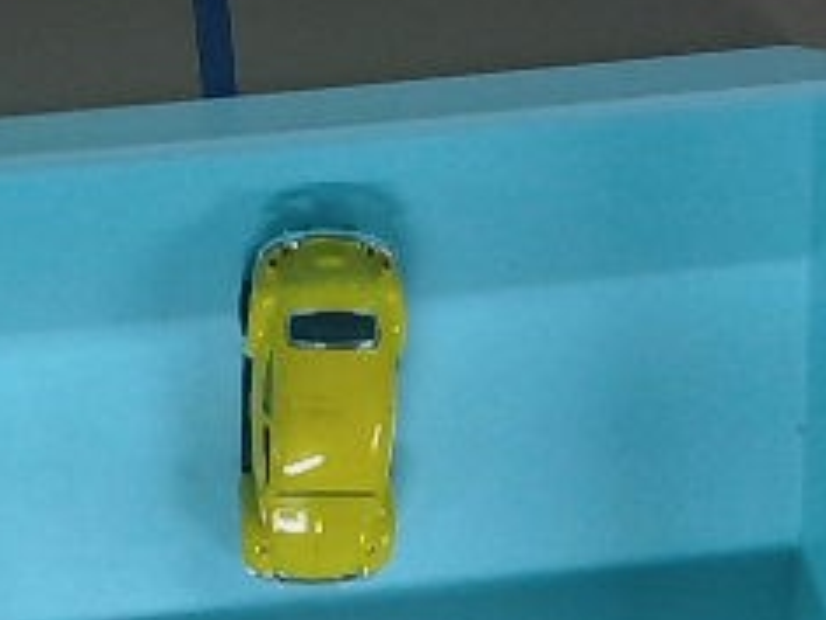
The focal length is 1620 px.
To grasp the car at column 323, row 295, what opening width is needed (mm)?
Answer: 44 mm.
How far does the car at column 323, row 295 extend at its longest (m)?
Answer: 0.105 m.
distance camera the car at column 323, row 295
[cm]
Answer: 45.9 cm.
